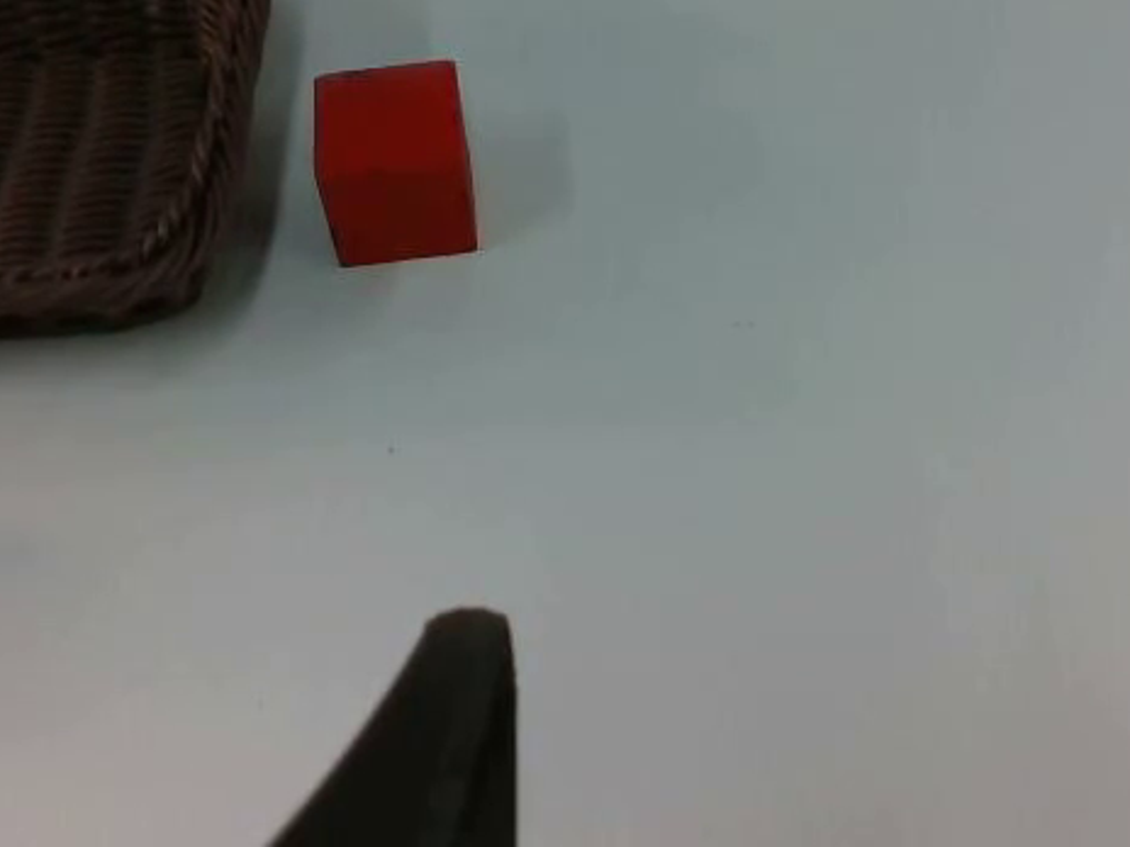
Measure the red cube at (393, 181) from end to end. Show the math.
True span ≈ 6.5 cm
Opposite edges: (381, 70), (403, 259)
Span in pixels = sqrt((403 - 381)^2 + (259 - 70)^2) = 190 px
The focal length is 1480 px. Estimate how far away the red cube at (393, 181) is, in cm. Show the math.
Distance from the camera = focal length * true span / span in pixels = 1480 * 6.5 / 190 = 50.6 cm
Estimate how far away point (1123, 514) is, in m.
0.440
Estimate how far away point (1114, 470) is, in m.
0.450
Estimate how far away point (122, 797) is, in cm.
40.3
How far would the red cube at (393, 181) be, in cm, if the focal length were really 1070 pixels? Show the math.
Distance from the camera = focal length * true span / span in pixels = 1070 * 6.5 / 190 = 36.6 cm
